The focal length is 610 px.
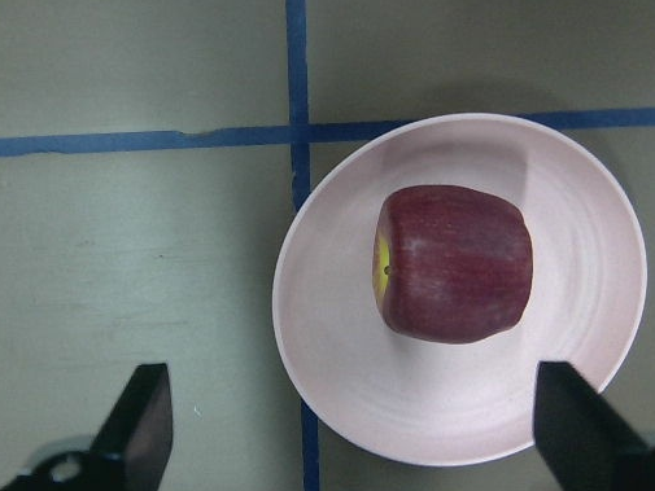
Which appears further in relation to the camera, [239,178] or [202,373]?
[202,373]

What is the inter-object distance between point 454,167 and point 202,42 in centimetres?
14.3

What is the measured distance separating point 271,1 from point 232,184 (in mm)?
94

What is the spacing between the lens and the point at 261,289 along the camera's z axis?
1.113 ft

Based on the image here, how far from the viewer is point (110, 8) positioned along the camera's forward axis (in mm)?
290

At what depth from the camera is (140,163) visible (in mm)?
313

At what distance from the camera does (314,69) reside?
30.6 cm

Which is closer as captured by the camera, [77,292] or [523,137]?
[523,137]

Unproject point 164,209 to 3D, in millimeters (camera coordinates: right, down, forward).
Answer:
(-87, -19, 321)

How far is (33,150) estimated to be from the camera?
1.009ft

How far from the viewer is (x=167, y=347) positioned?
345 mm

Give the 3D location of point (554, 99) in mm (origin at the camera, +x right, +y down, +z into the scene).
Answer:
(118, -77, 319)

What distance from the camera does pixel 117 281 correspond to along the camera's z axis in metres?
0.332

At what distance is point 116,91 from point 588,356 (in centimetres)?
29.1

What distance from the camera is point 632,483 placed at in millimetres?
105

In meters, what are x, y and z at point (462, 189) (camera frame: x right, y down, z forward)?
(0.063, -0.026, 0.284)

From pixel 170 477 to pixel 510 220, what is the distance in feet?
0.836

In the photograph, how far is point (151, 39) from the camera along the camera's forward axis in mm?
296

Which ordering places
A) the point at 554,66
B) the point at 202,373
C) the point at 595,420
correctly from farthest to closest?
the point at 202,373 > the point at 554,66 > the point at 595,420

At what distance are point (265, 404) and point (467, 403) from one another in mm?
119

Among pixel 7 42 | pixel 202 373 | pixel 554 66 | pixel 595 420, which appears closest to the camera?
pixel 595 420

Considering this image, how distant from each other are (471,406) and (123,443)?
28.5cm
